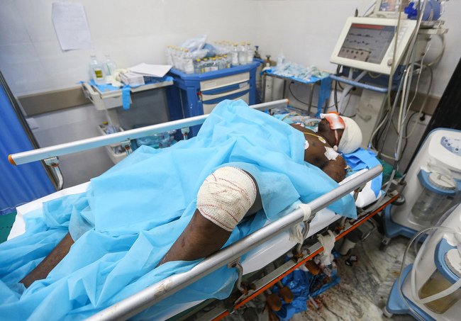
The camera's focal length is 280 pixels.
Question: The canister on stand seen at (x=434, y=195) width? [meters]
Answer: 0.18 m

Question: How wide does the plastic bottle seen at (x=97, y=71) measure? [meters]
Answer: 0.07 m

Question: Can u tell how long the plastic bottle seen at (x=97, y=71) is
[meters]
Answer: 0.17 m

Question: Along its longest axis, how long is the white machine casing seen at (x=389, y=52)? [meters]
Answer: 0.39 m

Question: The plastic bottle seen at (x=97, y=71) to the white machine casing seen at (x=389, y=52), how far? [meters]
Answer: 1.47 m

